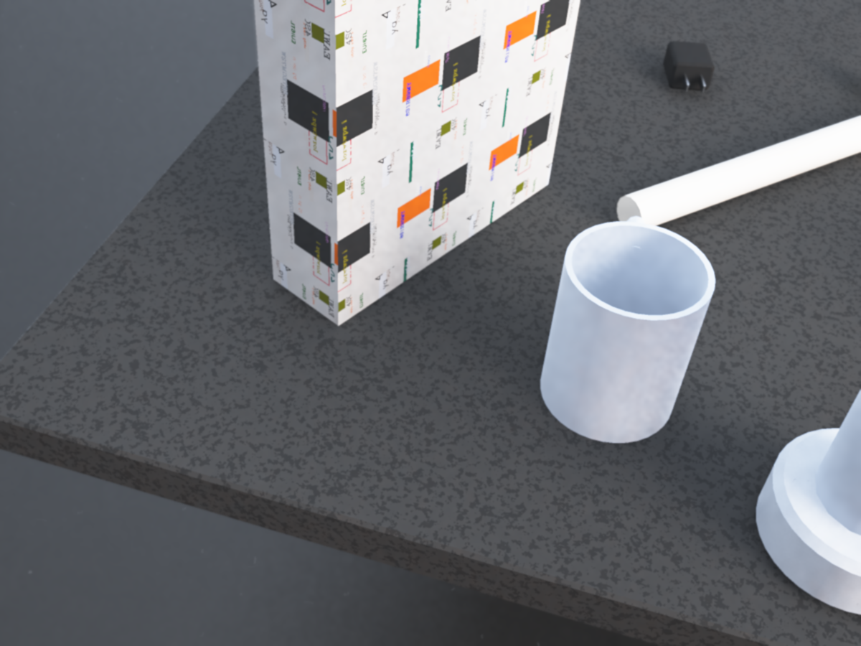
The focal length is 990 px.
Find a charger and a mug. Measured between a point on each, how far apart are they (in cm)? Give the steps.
Charger: at (688, 65), depth: about 75.9 cm
Mug: at (616, 349), depth: about 46.7 cm
Difference in the image plane: about 23.8 cm
Depth difference = 75.9 - 46.7 = 29.2 cm
Straight-line distance = sqrt(difference in the image plane^2 + depth difference^2) = sqrt(23.8^2 + 29.2^2) = 37.7 cm
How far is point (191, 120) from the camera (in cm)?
179.1
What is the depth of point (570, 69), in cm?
78.8
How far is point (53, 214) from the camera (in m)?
1.576
